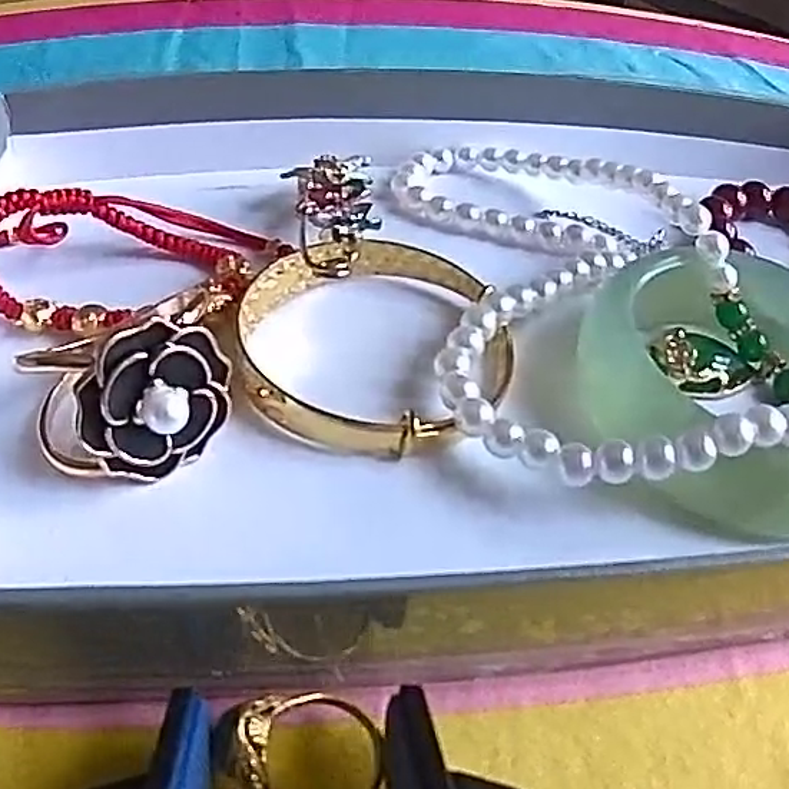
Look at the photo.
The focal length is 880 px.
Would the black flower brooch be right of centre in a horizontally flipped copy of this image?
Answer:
Yes.
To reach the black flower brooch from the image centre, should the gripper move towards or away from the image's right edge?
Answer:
Away from.
